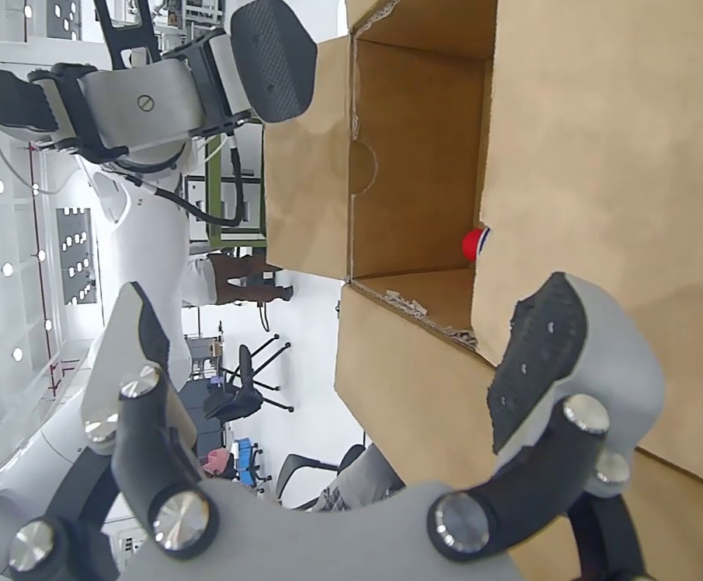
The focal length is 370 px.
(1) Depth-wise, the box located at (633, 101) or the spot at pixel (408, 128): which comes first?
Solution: The box located at (633, 101) is nearer the lens.
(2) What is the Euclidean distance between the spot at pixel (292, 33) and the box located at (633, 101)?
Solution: Close to 15.4 cm.
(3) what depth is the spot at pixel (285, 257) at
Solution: Looks like 47.6 cm.
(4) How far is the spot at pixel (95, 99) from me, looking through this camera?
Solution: 17.4 cm.
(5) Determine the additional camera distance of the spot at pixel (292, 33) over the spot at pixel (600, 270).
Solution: The gap is 3.3 cm.
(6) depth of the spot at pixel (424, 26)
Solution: It's 29.9 cm away.
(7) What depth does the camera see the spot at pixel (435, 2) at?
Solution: Estimated at 26.1 cm.
